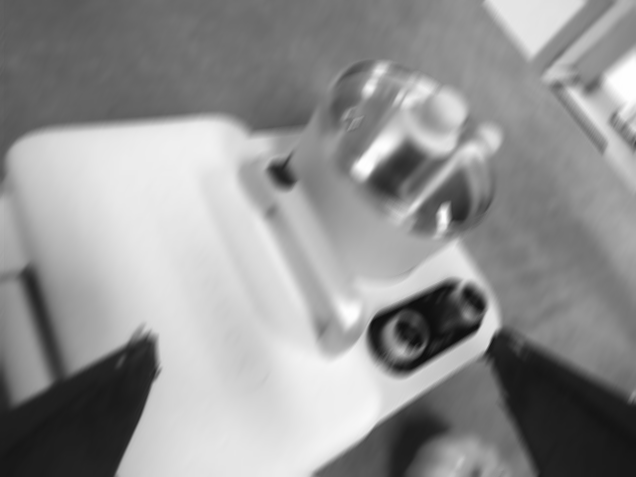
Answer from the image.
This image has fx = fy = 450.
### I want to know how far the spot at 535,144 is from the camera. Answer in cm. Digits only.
75.0

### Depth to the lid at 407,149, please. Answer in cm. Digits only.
32.4

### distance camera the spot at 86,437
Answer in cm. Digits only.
9.2

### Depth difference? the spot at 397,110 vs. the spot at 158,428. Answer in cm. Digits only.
10.8

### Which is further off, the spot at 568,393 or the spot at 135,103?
spot at 135,103

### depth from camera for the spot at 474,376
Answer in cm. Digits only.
45.2

